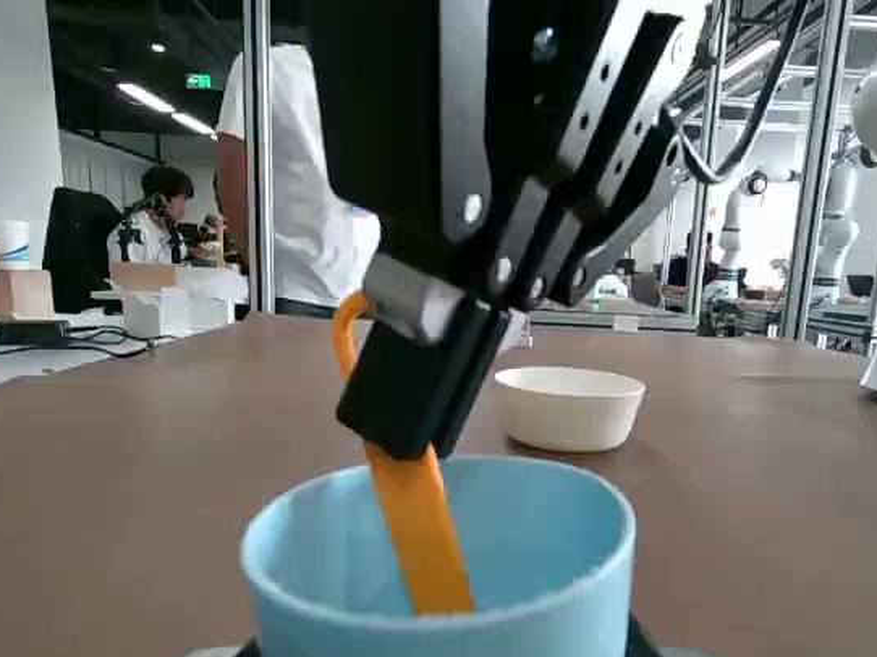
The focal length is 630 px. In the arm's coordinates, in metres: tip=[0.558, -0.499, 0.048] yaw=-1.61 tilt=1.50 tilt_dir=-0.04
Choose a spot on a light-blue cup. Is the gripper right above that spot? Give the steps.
Light-blue cup: pixel (445, 646)
Where the gripper would land: (464, 600)
Offset right in the image ≈ 0.002 m
Offset up in the image ≈ -0.066 m
Image right, in the arm's axes = (cos(yaw), sin(yaw)) = (cos(-1.61), sin(-1.61)) = (-0.039, -0.999)
Image up, in the arm's axes = (-sin(yaw), cos(yaw)) = (0.999, -0.039)
Move = offset right × image right + offset up × image up = 0.002 × (-0.039, -0.999) + (-0.066) × (0.999, -0.039) = (-0.066, 0.001) m
New position = tip + move = (0.558, -0.499) + (-0.066, 0.001) = (0.492, -0.498) m
Distance to move = √((-0.066)² + 0.001²) = 0.066 m
Lined up (within 0.02 m)? 0.066 ≥ 0.02, so no
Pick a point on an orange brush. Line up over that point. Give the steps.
Orange brush: pixel (416, 525)
Where the gripper would land: (464, 600)
Offset right in the image ≈ -0.009 m
Offset up in the image ≈ -0.013 m (as if seen from straight overhead; perspective puts the point's pixel above the landing spot)
Image right, in the arm's axes = (cos(yaw), sin(yaw)) = (cos(-1.61), sin(-1.61)) = (-0.039, -0.999)
Image up, in the arm's axes = (-sin(yaw), cos(yaw)) = (0.999, -0.039)
Move = offset right × image right + offset up × image up = -0.009 × (-0.039, -0.999) + (-0.013) × (0.999, -0.039) = (-0.013, 0.009) m
New position = tip + move = (0.558, -0.499) + (-0.013, 0.009) = (0.545, -0.490) m
Distance to move = √((-0.013)² + 0.009²) = 0.016 m
Already lined up (within 0.02 m)? 0.016 < 0.02, so yes
